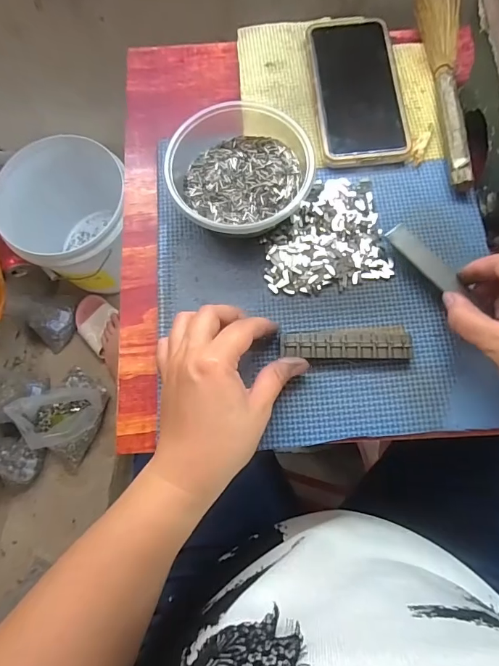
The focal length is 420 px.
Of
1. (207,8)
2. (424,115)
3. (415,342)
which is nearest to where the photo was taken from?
(415,342)

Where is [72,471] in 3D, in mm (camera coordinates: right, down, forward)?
(-403, 316, 949)

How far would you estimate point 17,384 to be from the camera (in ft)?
3.095

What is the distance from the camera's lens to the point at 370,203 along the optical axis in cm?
35.7

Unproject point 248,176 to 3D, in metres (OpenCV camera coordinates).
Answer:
(-0.001, -0.129, 0.344)

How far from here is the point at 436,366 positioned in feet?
1.049

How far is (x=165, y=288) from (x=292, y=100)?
0.720 feet

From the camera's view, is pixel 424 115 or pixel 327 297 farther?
pixel 424 115

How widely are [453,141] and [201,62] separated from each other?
25.9cm

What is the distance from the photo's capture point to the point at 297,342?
0.317 m

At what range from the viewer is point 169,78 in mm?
419

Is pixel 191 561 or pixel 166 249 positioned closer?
pixel 166 249

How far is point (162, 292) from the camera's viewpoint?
0.345 metres

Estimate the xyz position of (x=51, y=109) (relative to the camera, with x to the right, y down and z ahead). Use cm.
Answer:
(-38.0, -42.8, 80.2)

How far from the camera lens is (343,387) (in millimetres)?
317

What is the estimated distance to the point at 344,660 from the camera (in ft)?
0.619

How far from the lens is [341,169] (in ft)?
1.224

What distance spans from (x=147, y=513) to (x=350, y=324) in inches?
7.90

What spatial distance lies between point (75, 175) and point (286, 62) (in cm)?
73.7

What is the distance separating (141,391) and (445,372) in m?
0.237

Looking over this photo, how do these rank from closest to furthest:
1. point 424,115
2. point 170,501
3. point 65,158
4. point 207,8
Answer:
point 170,501 < point 424,115 < point 207,8 < point 65,158

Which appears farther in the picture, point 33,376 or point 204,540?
point 33,376

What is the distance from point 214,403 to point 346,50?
35.7cm
